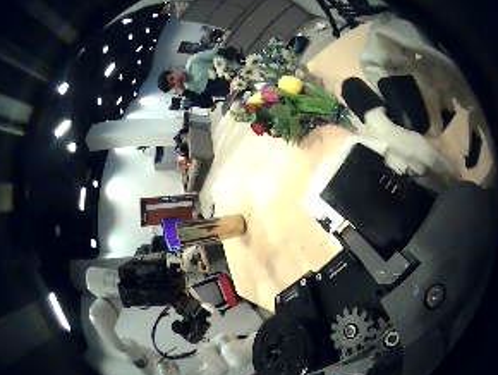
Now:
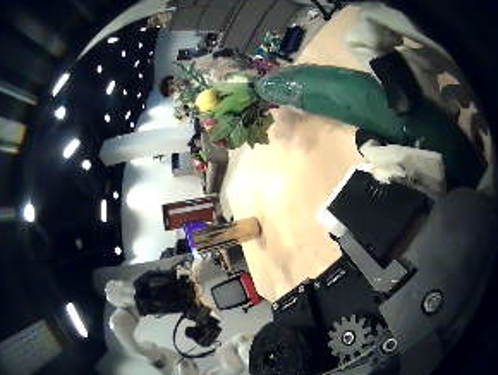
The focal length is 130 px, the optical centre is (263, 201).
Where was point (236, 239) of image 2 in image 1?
[218, 236]
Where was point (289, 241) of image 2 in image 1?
[275, 239]
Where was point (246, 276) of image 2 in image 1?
[223, 277]
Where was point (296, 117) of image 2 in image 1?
hidden
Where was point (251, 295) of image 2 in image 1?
[228, 296]
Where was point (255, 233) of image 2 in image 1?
[239, 230]
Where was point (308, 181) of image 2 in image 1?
[298, 181]
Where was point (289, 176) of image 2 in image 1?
[280, 175]
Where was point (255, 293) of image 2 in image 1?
[232, 294]
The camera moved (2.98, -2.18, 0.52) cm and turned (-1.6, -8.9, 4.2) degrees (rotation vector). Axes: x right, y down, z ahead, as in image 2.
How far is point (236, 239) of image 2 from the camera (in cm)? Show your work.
In image 1: (218, 236)
Lens distortion: small
Corrected for the turn = (218, 236) rotated by (1.6, 8.9, -4.2) degrees = (242, 233)
Disparity in x = 242 - 236 = 6 px, too small to triangulate
Depth ≈ 51.2 cm
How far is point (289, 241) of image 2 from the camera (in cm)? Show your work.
In image 1: (275, 239)
Lens distortion: small
Corrected for the turn = (275, 239) rotated by (1.6, 8.9, -4.2) degrees = (298, 234)
Disparity in x = 298 - 289 = 9 px, too small to triangulate
Depth ≈ 43.7 cm
